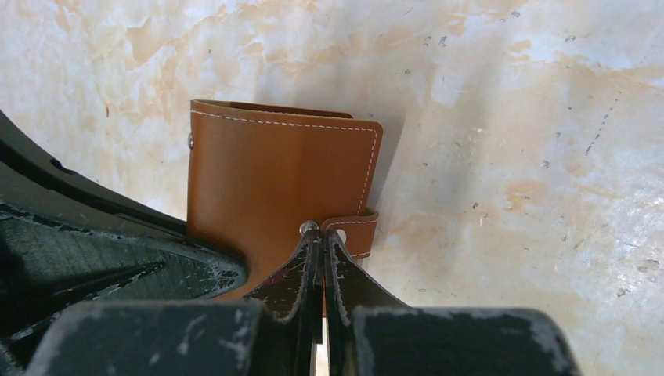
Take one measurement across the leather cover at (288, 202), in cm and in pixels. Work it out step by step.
Actual size ≈ 7.9 cm
Endpoints: (188, 197), (365, 207)
Size in the image = √((365 − 188)² + (207 − 197)²) = 177 px
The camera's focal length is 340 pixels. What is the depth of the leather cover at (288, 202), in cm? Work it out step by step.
Depth = focal length × actual size / size in the image = 340 × 7.9 / 177 = 15.2 cm
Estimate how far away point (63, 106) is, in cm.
30.3
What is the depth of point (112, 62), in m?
0.261
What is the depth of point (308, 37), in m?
0.178
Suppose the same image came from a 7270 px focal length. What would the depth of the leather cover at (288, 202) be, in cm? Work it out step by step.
Depth = focal length × actual size / size in the image = 7270 × 7.9 / 177 = 324.5 cm
